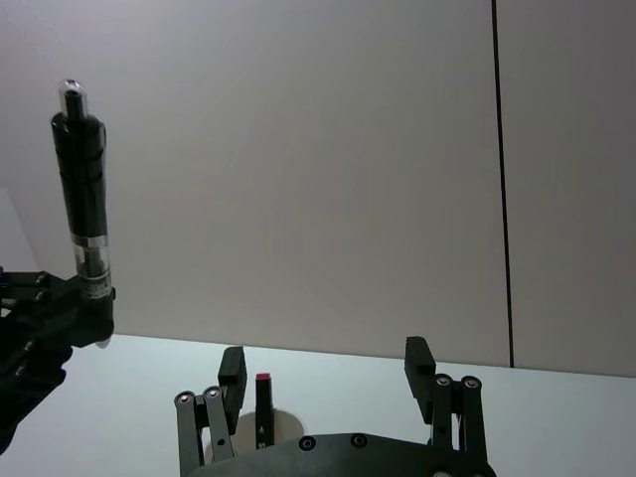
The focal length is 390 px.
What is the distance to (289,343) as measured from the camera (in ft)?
2.195

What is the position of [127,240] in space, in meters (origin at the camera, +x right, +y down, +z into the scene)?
(-0.355, 0.004, 0.738)

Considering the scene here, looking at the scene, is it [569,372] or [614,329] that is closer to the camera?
[614,329]

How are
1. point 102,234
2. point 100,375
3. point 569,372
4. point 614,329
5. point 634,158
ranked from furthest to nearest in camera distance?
point 100,375 > point 569,372 > point 614,329 > point 634,158 > point 102,234

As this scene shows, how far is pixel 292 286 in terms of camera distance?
0.627 m

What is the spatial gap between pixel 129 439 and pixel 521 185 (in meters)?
0.601

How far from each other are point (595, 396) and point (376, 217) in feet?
1.102

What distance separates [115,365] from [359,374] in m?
0.454

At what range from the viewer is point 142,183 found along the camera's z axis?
67.1cm

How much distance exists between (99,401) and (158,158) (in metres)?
0.402

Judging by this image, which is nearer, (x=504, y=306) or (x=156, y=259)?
(x=504, y=306)

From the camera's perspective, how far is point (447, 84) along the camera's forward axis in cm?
44.4

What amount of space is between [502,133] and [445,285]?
204 mm

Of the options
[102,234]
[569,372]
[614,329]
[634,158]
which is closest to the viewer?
[102,234]

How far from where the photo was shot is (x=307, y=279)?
0.611 meters

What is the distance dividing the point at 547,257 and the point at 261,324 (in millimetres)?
446

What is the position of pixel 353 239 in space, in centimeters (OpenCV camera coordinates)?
(5.4, 0.1, 55.7)

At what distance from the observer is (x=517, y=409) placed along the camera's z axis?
1.504 feet

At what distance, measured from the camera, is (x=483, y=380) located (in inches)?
20.19

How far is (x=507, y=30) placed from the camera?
40.3 cm

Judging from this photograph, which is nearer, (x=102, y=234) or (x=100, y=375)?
(x=102, y=234)

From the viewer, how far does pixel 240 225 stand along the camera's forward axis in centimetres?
62.4

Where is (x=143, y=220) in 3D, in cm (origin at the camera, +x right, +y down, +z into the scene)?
(-30.8, -3.4, 70.1)
